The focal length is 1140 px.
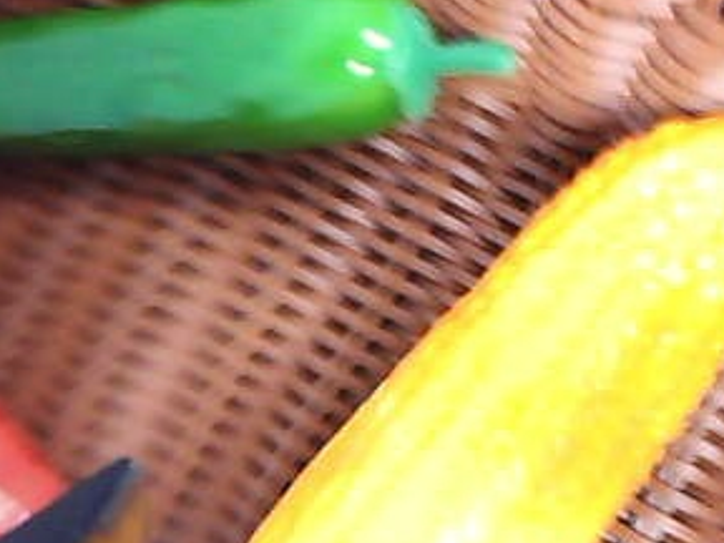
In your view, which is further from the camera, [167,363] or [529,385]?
[167,363]

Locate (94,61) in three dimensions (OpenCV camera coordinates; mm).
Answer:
(-52, -41, 226)

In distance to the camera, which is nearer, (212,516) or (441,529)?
(441,529)

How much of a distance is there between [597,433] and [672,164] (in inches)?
1.83

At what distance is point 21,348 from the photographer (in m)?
0.252

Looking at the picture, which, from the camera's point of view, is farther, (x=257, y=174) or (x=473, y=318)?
(x=257, y=174)

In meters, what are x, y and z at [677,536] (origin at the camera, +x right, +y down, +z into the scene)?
(0.061, 0.051, 0.219)

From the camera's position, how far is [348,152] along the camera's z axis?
0.239 metres

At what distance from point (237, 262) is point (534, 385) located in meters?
0.083

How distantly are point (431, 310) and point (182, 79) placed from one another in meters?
0.067

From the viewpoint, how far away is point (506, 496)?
7.28 inches

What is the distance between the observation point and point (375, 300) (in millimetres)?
236

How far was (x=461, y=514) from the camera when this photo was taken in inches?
7.25

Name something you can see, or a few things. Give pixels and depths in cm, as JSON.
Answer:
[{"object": "corn", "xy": [496, 461], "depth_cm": 18.4}, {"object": "green pepper", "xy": [106, 71], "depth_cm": 22.5}]

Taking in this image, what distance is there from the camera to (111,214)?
251 mm

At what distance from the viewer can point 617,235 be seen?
0.185 m

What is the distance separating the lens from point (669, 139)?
19.1 centimetres

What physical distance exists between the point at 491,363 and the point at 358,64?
0.198ft
